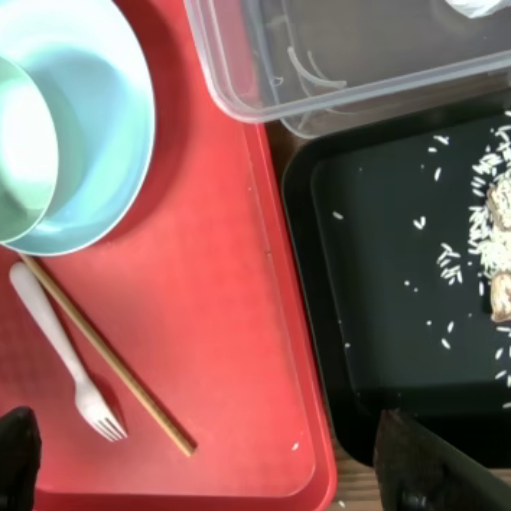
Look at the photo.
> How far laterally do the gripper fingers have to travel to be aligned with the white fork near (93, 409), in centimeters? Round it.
Roughly 9 cm left for the white fork near (93, 409).
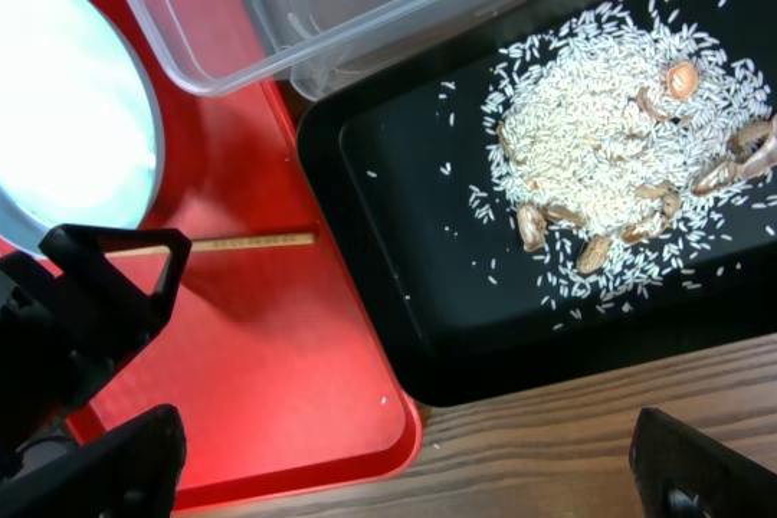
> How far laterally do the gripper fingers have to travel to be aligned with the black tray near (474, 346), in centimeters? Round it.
Roughly 4 cm right for the black tray near (474, 346).
